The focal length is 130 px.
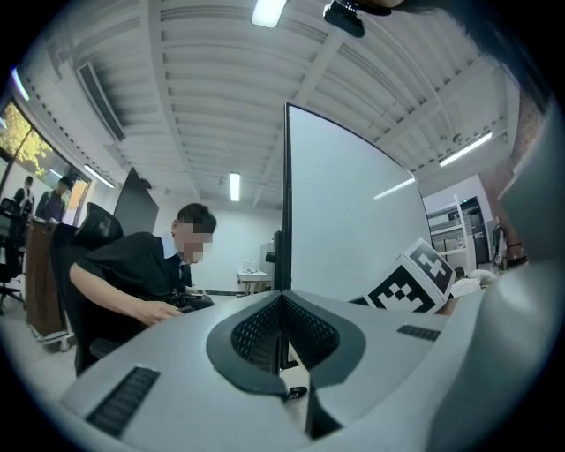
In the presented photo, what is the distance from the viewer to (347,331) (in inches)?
1.95

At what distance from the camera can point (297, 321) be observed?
81 mm

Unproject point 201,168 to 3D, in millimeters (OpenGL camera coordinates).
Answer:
(-2222, 1562, -3157)

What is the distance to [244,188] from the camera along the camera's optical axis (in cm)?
418.0

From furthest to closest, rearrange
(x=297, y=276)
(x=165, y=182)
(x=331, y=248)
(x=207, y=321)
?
1. (x=165, y=182)
2. (x=331, y=248)
3. (x=297, y=276)
4. (x=207, y=321)

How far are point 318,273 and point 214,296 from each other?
4360 millimetres

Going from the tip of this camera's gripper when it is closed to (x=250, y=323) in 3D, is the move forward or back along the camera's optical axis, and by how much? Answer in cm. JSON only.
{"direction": "back", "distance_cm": 4.4}

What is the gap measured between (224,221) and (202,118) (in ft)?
10.042

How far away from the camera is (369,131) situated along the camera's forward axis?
2.174m

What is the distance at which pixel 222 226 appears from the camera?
164.17 inches

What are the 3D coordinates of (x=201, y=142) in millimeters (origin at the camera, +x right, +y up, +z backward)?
(-1761, 1795, -2356)

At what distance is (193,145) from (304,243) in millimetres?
3428

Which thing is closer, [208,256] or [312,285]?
[312,285]

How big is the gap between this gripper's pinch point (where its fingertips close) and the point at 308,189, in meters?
0.318

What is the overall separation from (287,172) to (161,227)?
5.068m

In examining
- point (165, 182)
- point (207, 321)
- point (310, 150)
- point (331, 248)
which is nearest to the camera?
point (207, 321)

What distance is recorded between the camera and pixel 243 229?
4327 millimetres

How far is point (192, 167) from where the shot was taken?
3.070 m

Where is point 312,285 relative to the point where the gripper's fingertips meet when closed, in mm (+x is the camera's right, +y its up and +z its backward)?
(63, -95, -195)

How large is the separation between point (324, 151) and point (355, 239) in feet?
1.129

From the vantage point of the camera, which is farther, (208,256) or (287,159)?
(208,256)

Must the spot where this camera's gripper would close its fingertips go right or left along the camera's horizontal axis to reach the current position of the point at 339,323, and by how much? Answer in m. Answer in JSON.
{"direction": "right", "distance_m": 0.021}

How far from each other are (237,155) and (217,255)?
2973 mm

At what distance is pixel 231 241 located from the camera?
4127mm

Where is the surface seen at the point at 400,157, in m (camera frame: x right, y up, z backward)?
(3.068, 1.769, -2.585)

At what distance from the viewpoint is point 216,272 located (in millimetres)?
3769

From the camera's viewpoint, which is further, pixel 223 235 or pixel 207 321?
pixel 223 235
